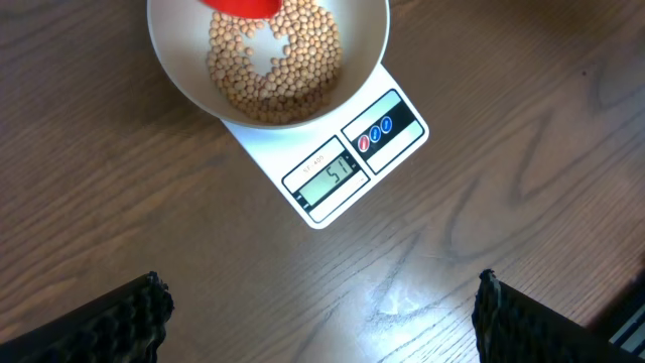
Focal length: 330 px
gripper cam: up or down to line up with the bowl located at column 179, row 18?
up
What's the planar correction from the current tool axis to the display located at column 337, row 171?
0.012 metres right, 0.056 metres down
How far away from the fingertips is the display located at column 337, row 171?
~0.220 metres
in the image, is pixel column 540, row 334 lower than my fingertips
yes
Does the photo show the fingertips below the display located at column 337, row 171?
yes
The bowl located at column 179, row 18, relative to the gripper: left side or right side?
left
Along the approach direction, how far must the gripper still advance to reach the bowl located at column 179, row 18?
~0.207 metres
